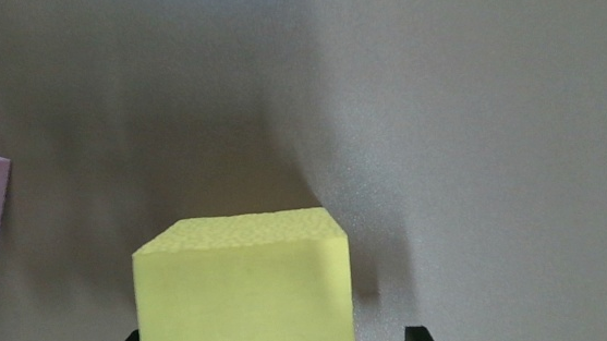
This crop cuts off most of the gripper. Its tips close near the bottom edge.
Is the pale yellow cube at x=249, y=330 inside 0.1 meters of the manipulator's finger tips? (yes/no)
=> yes
